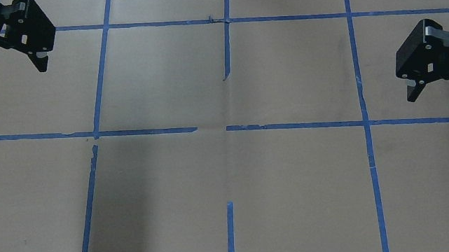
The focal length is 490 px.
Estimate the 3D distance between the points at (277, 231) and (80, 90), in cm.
45.6
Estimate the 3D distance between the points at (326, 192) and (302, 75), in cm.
22.9
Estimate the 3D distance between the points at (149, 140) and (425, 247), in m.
0.494
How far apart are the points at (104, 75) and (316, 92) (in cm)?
40.4
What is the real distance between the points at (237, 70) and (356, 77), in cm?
22.3
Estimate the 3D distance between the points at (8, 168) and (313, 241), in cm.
54.8
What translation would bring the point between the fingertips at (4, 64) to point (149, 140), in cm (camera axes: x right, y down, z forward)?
12.2, 9.0, 32.0
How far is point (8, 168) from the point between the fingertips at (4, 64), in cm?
36.6
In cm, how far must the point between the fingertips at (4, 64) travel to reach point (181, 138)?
37.3
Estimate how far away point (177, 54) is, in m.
0.954
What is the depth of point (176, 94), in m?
0.917
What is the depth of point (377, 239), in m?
0.790
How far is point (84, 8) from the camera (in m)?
1.018
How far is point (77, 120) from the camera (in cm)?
90.6
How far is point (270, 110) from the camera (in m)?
0.895
